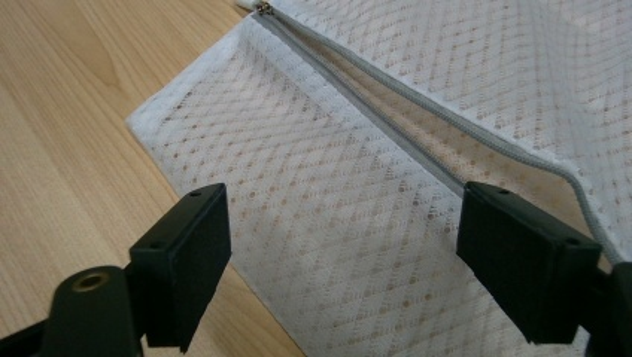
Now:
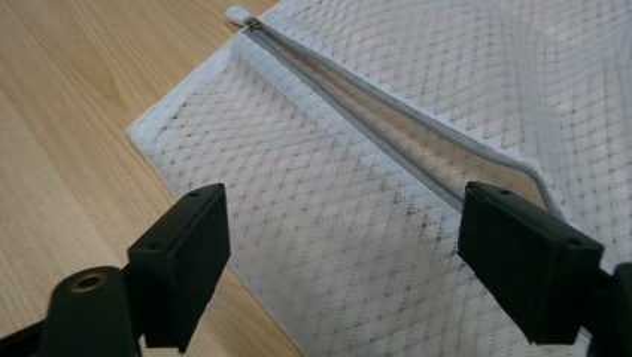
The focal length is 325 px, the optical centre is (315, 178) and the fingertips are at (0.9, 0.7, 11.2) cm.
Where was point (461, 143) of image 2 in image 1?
[488, 141]
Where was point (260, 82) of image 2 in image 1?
[270, 71]
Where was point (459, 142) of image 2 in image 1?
[487, 140]
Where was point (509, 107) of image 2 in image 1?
[541, 104]
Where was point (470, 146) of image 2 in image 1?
[497, 145]
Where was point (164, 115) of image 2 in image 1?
[168, 104]
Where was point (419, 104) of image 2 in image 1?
[443, 99]
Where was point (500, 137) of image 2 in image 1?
[532, 137]
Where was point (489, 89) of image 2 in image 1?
[520, 84]
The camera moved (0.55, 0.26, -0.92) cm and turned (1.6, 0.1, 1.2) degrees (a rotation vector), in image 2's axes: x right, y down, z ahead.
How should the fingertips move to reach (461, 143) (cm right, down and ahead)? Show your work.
In image 1: (488, 141)
Lens distortion: small
With the camera's turn undone = (488, 141) rotated by (-1.6, -0.1, -1.2) degrees = (486, 147)
Parallax in x = 486 - 461 = 25 px
Pixels from centre = 486 - 315 = 171 px
Depth = (focal length * move right - pixels from centre * move ahead) / parallax = (325 * 0.55 - 171 * (-0.92)) / 25 = (178.75 - (-157.32)) / 25 = 336.07 / 25 = 13.4 cm
Right of the camera = (x - centre x) * depth / focal length = (461 - 315) * 13.4 / 325 = 6.0 cm
Down from the camera = (y - centre y) * depth / focal length = (143 - 178) * 13.4 / 325 = -1.4 cm
From the fingertips = (right, down, depth) - fingertips = (6.0, -1.4, 13.4) - (0.9, 0.7, 11.2) = (5.1, -2.1, 2.2) cm
Between the fingers? no
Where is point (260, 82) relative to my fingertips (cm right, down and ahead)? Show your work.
In image 1: (270, 71)
Lens distortion: small
With the camera's turn undone = (270, 71) rotated by (-1.6, -0.1, -1.2) degrees = (268, 82)
Parallax in x = 268 - 260 = 8 px, too small to triangulate
Estimated depth ~ 15.9 cm
Right of the camera = (x - centre x) * depth / focal length = (260 - 315) * 15.9 / 325 = -2.7 cm
Down from the camera = (y - centre y) * depth / focal length = (82 - 178) * 15.9 / 325 = -4.7 cm
From the fingertips = (right, down, depth) - fingertips = (-2.7, -4.7, 15.9) - (0.9, 0.7, 11.2) = (-3.6, -5.4, 4.7) cm
Between the fingers? no
